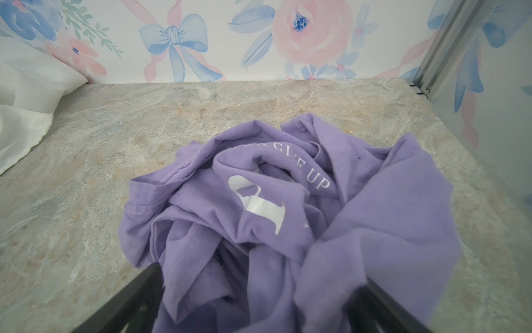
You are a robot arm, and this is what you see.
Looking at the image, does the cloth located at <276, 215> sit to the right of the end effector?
Yep
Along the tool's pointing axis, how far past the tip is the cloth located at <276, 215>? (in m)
0.029
